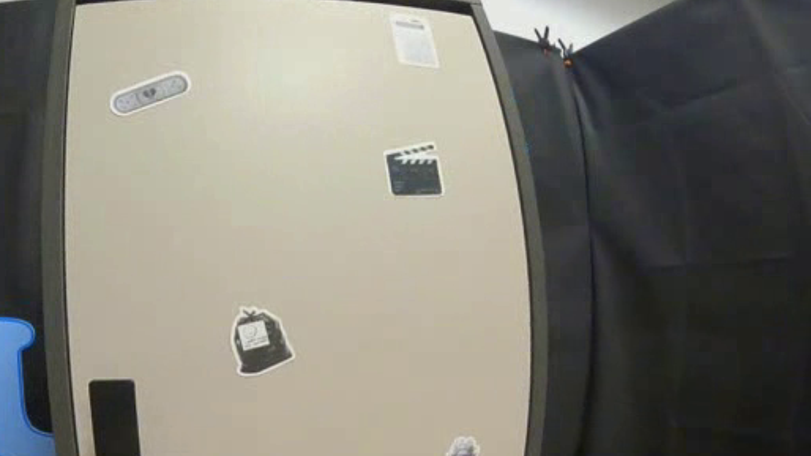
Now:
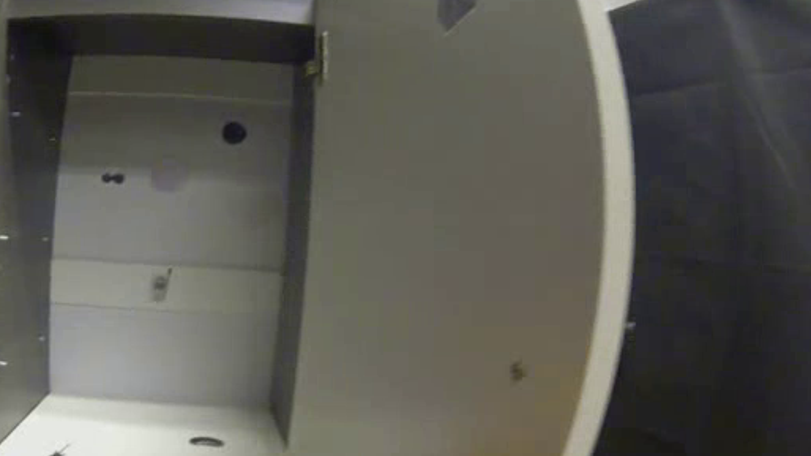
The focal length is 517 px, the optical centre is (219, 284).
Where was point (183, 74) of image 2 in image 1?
hidden
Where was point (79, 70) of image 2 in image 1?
hidden
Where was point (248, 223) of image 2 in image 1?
hidden
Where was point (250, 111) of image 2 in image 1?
hidden
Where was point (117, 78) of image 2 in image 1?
hidden
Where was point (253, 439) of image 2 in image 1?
out of view
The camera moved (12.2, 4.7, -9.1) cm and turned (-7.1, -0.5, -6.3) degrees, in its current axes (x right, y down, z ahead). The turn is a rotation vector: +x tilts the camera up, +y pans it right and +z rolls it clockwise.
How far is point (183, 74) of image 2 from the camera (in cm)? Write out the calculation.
Same point in image 1: hidden, so can't triangulate
Estimated depth ≈ 71.4 cm
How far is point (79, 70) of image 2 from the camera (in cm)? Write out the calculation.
Same point in image 1: hidden, so can't triangulate
Estimated depth ≈ 70.2 cm
